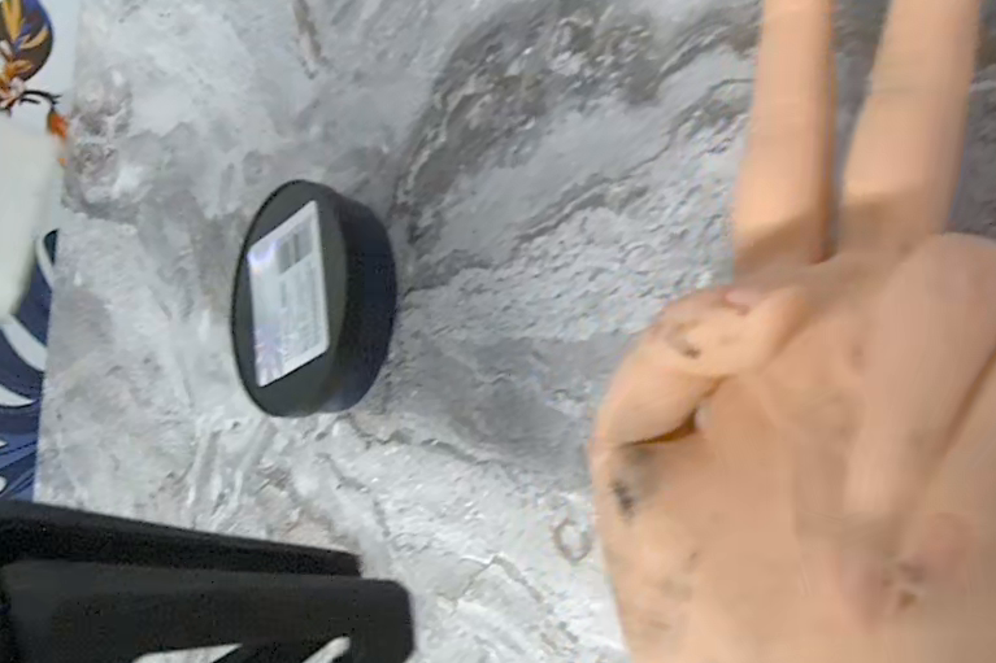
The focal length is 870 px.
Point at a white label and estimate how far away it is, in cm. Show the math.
Pixel: (285, 258)
Edge pixels: (282, 224), (293, 369)
Span in the image = √((293 − 282)² + (369 − 224)²) = 145 px
True span ≈ 5.2 cm
Distance = focal length × true span ÷ span in the image = 870 × 5.2 ÷ 145 = 31.2 cm
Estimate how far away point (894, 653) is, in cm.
13.1
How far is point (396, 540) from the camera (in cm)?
29.9
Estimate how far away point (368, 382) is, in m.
0.311
